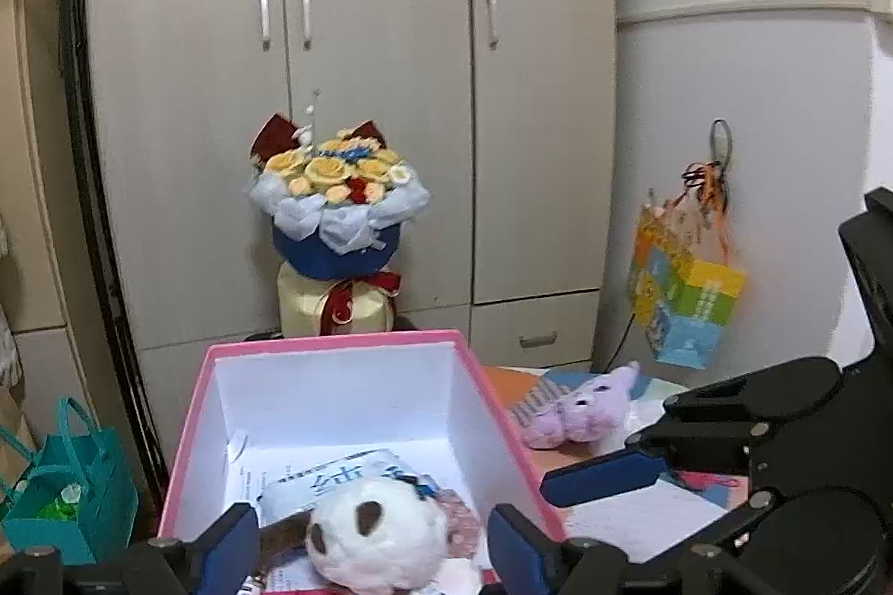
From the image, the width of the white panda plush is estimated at 3.2 inches.
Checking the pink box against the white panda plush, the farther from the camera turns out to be the pink box.
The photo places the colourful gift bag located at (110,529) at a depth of 38.6 inches.
